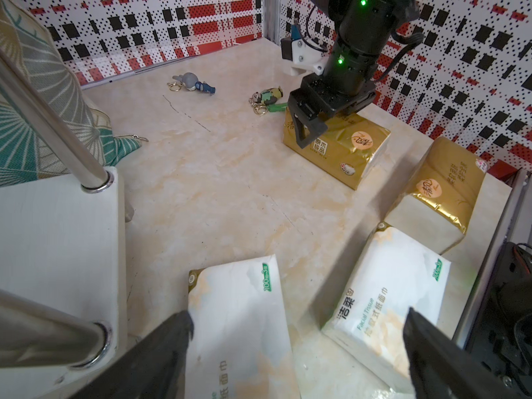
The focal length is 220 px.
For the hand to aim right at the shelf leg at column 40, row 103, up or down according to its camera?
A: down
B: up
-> B: up
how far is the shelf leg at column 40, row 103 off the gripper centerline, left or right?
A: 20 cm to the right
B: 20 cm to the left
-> B: 20 cm to the left
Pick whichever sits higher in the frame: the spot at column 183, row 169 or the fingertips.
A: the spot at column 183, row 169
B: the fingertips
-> A: the spot at column 183, row 169
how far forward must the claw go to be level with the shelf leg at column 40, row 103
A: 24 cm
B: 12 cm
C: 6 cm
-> B: 12 cm
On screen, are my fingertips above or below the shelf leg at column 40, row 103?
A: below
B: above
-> A: below
